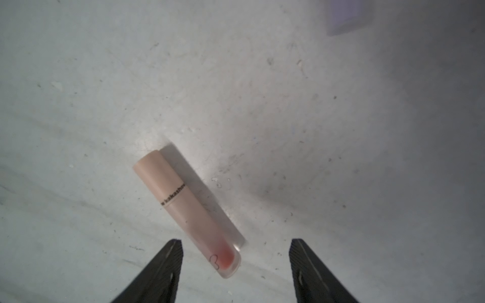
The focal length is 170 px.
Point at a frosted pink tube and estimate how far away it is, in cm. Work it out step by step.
Pixel: (152, 168)
Edges: (143, 157), (235, 271)
Apparent size = sqrt((235 - 143)^2 + (271 - 157)^2) = 146 px
Real size: about 9.5 cm
Depth = focal length * real size / apparent size = 170 * 9.5 / 146 = 11.1 cm
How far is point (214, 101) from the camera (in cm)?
10.6
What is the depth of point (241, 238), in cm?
12.5
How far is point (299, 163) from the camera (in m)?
0.109
